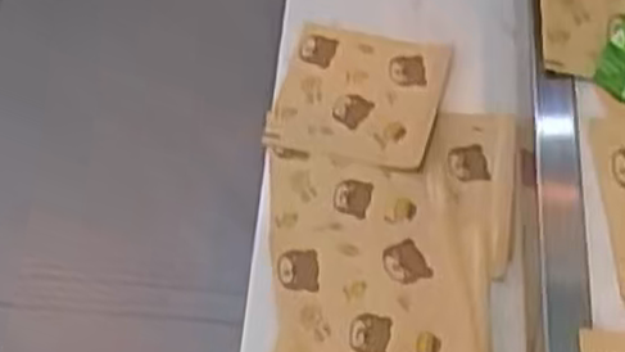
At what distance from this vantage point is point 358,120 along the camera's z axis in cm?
82.1

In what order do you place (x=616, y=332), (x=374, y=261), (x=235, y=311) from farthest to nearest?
1. (x=235, y=311)
2. (x=374, y=261)
3. (x=616, y=332)

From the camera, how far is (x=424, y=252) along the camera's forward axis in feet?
2.503

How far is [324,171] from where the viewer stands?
806 mm

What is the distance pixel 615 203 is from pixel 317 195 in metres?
0.246

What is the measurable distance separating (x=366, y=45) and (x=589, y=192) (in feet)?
0.971

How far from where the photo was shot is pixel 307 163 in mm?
810

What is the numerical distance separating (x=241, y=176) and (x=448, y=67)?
3.870ft

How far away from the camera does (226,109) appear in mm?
2096

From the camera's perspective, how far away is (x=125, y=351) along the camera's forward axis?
1.641m

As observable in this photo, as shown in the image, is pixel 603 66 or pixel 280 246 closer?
pixel 603 66

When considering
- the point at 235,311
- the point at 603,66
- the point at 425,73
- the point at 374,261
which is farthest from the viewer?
the point at 235,311

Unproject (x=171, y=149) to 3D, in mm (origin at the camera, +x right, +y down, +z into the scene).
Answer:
(-310, -58, 2134)

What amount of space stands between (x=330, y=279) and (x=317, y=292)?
0.015 metres

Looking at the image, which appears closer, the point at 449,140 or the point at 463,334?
the point at 463,334

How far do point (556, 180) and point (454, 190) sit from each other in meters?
0.132

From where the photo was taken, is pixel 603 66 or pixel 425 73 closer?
pixel 603 66

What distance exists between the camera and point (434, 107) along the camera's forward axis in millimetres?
834

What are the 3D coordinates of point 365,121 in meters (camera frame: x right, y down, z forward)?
(0.044, -0.046, 0.817)

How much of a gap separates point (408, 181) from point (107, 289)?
104.0 cm

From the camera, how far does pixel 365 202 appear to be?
30.81 inches

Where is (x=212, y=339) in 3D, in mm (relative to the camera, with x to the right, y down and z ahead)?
(-163, 267, 1584)

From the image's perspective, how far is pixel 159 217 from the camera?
199.3 cm
